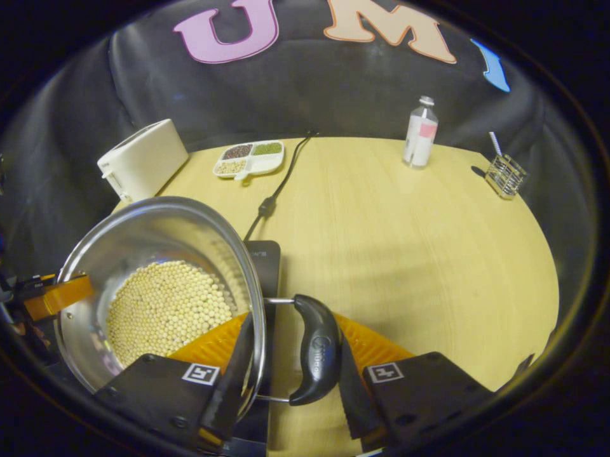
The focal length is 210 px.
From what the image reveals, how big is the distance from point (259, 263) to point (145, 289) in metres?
0.155

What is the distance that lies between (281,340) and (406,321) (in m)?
0.152

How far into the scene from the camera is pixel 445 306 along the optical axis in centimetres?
20.9

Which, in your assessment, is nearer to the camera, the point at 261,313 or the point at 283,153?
the point at 261,313

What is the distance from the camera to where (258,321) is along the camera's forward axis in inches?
4.16

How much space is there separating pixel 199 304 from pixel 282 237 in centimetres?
16.4

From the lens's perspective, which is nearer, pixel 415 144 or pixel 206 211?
pixel 206 211

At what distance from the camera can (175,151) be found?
1.360 feet

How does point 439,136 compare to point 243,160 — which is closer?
point 243,160

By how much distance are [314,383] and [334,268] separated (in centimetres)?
19.4

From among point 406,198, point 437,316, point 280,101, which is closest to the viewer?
point 437,316

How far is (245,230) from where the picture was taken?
0.312 metres

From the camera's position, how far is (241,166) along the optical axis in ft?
1.350

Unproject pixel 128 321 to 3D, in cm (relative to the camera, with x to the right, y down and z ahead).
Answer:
(-21.4, 13.0, 15.4)

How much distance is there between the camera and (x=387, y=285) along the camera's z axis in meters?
0.241

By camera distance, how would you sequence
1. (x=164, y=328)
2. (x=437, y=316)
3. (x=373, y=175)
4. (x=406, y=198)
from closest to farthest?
(x=164, y=328), (x=437, y=316), (x=406, y=198), (x=373, y=175)

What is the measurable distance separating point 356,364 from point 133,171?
477 mm

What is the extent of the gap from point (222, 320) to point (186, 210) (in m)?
0.125

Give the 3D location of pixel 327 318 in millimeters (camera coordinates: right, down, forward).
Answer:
(14, 58, 107)

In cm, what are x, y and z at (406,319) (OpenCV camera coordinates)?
(12.8, 12.5, 20.7)

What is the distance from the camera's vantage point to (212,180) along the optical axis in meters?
0.411

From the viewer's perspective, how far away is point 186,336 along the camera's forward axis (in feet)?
0.502

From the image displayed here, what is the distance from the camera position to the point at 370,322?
0.210 meters
